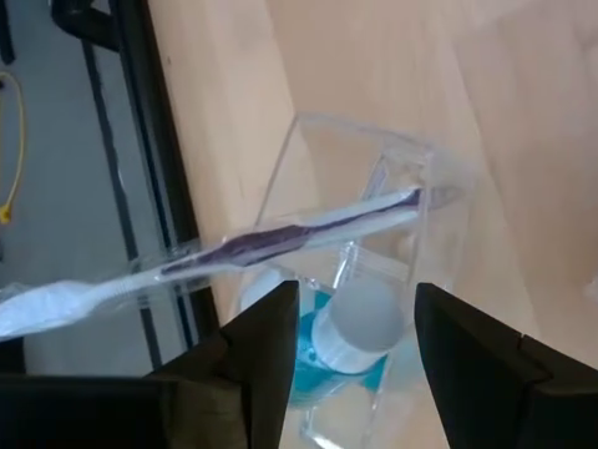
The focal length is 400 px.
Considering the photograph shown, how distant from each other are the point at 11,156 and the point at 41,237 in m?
0.531

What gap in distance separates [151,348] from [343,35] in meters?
1.696

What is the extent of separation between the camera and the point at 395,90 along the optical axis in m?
0.206

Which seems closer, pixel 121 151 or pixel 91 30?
pixel 91 30

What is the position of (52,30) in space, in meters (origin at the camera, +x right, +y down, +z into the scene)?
(-1.203, -0.950, 2.028)

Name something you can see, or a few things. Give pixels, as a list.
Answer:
- small clear plastic toothbrush holder (351, 237)

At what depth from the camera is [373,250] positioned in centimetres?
21.3

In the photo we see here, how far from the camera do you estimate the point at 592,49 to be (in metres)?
0.160

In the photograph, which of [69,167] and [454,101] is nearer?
[454,101]

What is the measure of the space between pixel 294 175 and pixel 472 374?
0.182 m

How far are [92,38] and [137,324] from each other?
1.569 m

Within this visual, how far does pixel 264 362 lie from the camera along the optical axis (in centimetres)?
6.8

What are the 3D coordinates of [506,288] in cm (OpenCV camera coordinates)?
(9.5, 2.9, 17.9)

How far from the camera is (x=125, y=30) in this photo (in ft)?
1.015

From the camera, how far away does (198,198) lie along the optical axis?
0.286m

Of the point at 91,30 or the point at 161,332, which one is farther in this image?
the point at 161,332

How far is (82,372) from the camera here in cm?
194.3

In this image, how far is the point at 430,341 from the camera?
9.1 centimetres
